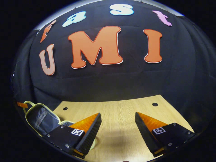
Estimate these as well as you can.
true distance the point at [89, 83] to the point at [108, 87]: 15 centimeters
true distance the point at [108, 31] to the point at [64, 103]: 84 centimeters
true distance the point at [140, 111] to the point at [174, 59]: 58 centimeters
the point at [93, 73] camera distance: 48 centimeters
lens-to-point at [174, 59] distance: 39 centimeters
the point at [108, 87] distance from lens: 54 centimeters
sensor-to-point at [108, 31] distance: 34 centimeters
the point at [64, 103] distance from lens: 66 centimeters
